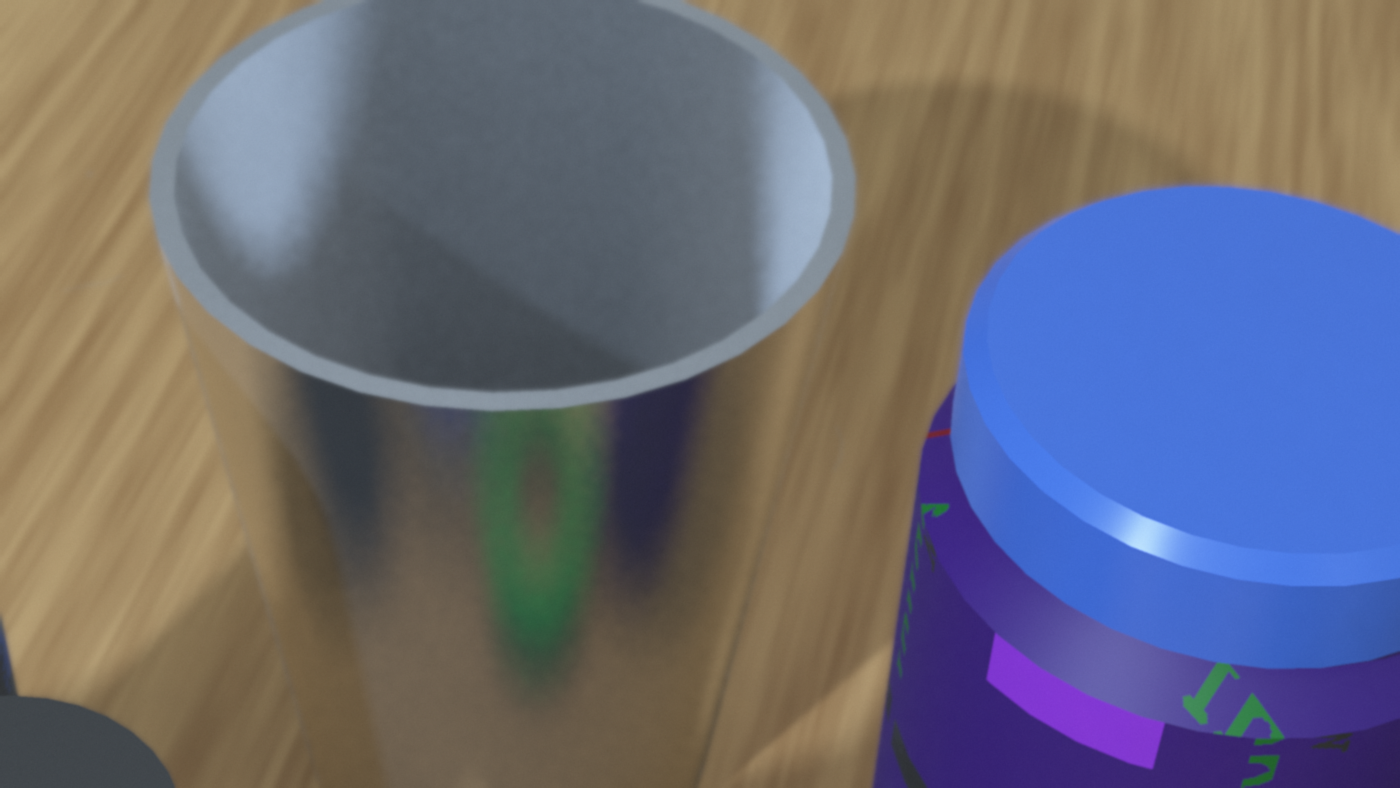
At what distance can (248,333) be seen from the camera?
29.2 cm

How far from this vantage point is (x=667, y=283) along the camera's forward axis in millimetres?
366

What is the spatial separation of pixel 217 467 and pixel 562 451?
0.498ft

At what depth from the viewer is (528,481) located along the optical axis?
0.295 metres

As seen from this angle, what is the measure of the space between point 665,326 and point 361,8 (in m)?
0.065

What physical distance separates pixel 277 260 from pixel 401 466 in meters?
0.065

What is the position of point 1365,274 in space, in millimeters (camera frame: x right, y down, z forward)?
(66, -12, 252)

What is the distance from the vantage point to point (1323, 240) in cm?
25.5

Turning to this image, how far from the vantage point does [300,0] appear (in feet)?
1.734

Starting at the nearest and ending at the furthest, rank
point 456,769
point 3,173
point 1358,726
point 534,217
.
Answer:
1. point 1358,726
2. point 456,769
3. point 534,217
4. point 3,173

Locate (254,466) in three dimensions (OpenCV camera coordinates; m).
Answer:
(-0.055, 0.009, 0.313)

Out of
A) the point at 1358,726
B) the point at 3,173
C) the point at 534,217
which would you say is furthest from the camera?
the point at 3,173

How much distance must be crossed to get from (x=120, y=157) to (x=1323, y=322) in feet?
0.980

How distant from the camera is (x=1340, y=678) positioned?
0.771ft

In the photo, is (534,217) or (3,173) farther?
(3,173)

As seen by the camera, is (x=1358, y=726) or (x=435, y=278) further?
(x=435, y=278)

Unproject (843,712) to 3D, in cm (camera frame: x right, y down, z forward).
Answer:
(2.2, 4.9, 39.6)

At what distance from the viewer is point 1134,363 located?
9.47 inches

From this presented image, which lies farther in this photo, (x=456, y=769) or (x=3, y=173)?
(x=3, y=173)

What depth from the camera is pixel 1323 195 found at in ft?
1.628

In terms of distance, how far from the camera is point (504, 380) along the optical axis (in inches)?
15.15

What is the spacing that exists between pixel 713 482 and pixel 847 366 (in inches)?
5.77

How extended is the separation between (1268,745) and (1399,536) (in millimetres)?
24
